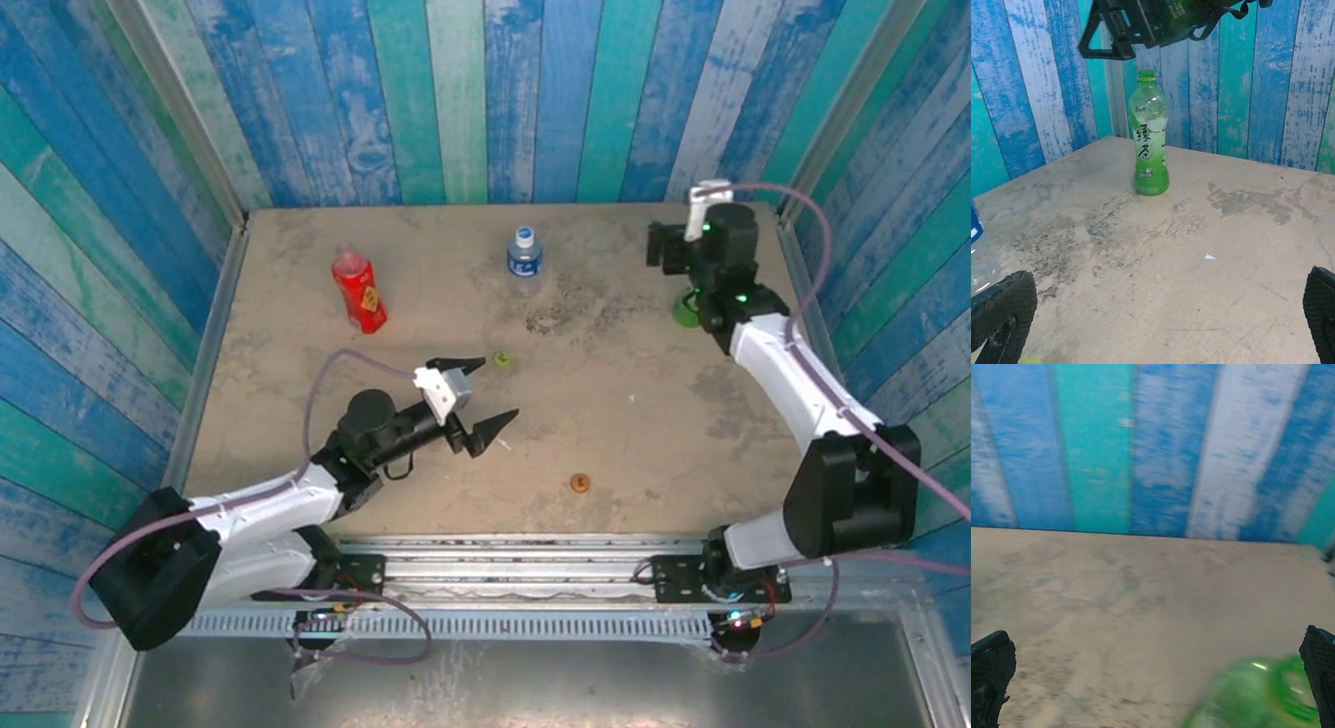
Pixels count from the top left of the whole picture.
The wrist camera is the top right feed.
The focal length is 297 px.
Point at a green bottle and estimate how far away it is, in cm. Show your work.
Position in the image: (1149, 136)
Endpoints: (1147, 69), (1150, 194)
Size in pixels = sqrt((1150 - 1147)^2 + (194 - 69)^2) = 125 px
True size ≈ 21.8 cm
Depth = focal length * true size / size in pixels = 297 * 21.8 / 125 = 51.8 cm
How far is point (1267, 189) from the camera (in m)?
0.558
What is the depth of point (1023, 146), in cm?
66.7
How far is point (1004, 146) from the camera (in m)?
0.629
